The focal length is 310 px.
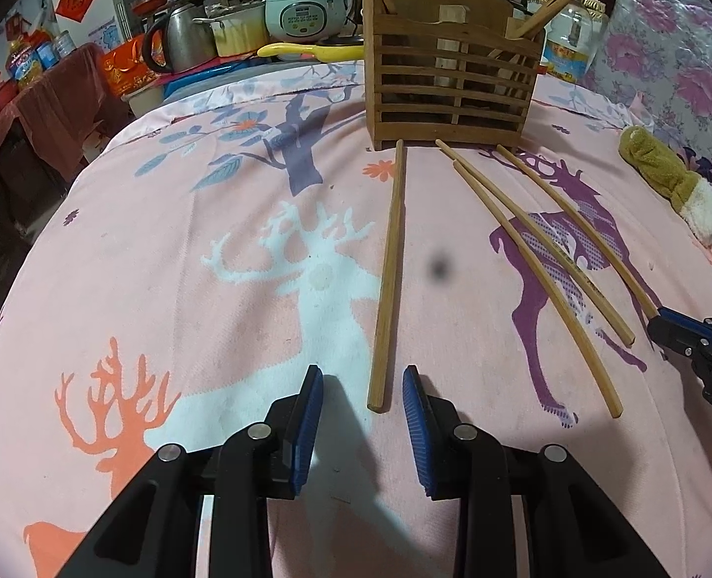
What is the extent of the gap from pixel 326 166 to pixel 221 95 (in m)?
0.285

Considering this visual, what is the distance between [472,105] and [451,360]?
0.709ft

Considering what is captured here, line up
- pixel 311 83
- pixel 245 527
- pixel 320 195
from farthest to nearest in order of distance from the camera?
pixel 311 83, pixel 320 195, pixel 245 527

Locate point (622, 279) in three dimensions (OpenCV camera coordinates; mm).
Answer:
(188, -9, 154)

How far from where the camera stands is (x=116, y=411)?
11.0cm

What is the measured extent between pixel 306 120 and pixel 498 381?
0.266 metres

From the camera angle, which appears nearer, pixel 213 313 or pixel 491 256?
pixel 213 313

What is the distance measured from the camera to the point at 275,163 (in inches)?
8.65

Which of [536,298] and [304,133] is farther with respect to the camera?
[304,133]

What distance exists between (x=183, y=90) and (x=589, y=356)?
0.810m

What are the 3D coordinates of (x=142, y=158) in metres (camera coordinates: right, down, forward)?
(-0.247, -0.153, 0.265)

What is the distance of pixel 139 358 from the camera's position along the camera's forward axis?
12.8cm

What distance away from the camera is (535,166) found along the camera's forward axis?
230 millimetres

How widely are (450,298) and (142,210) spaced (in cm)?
24.1

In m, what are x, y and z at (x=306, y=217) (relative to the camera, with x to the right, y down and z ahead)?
(-0.030, -0.044, 0.182)

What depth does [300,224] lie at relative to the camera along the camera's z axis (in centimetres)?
17.9

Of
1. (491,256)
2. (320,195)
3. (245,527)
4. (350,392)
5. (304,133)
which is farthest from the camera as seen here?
(304,133)

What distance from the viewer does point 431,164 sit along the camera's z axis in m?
0.220

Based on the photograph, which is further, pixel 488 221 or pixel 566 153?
pixel 566 153

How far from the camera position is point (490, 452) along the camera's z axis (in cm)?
6.6

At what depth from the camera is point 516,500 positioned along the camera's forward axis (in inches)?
3.51

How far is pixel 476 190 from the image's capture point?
199 mm

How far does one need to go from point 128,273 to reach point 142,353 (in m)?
0.068
